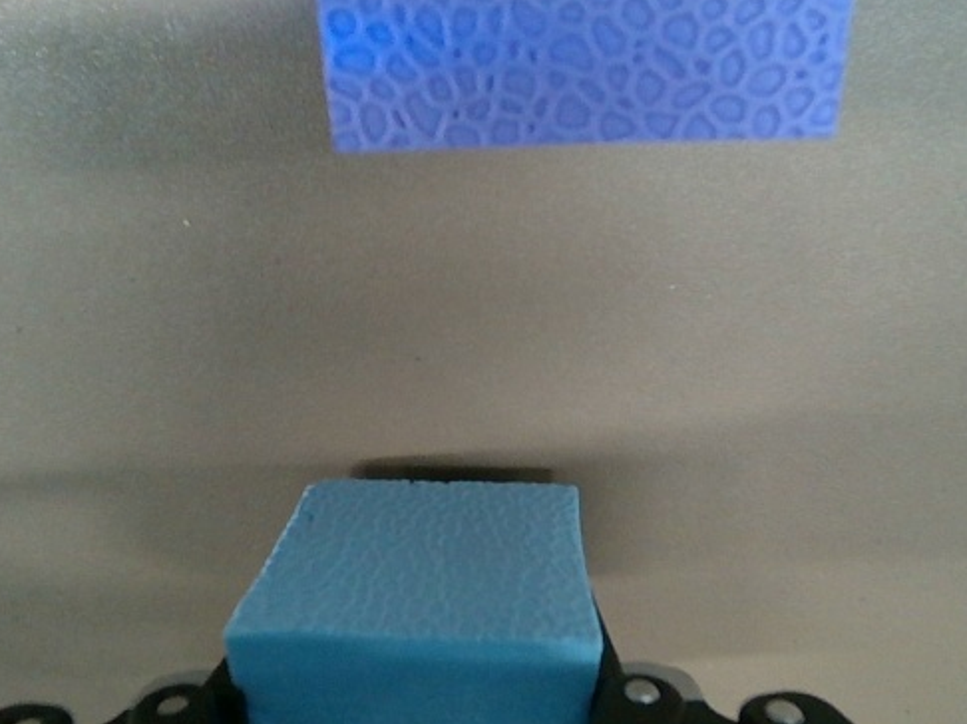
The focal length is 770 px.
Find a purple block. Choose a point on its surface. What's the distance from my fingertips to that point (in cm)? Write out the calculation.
Where the fingertips would meet: pixel (431, 627), depth ≈ 16.4 cm
Purple block: pixel (587, 2), depth ≈ 8.6 cm
Forward = object depth - fingertip depth = 8.6 - 16.4 = -7.8 cm
Right of the fingertips ≈ 2.3 cm
Down from the fingertips ≈ -9.8 cm
Straight-line distance = sqrt(forward^2 + right^2 + down^2) = sqrt((-7.8)^2 + 2.3^2 + (-9.8)^2) = 12.7 cm
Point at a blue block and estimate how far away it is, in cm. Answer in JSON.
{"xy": [418, 633], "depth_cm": 11.6}
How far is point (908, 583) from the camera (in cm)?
18.5
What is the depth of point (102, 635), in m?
0.204
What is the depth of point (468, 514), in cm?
15.1
